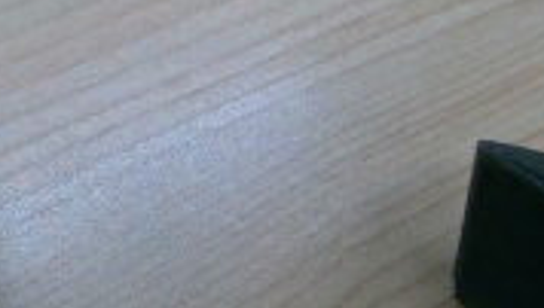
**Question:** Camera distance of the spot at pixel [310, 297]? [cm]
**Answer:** approximately 10.6 centimeters

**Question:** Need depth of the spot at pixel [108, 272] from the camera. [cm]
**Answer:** approximately 10.1 centimeters

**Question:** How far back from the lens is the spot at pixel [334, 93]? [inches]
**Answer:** approximately 4.9 inches

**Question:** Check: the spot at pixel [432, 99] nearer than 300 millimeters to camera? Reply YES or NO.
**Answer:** YES

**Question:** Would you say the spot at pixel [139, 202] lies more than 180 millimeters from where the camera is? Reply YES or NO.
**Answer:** NO

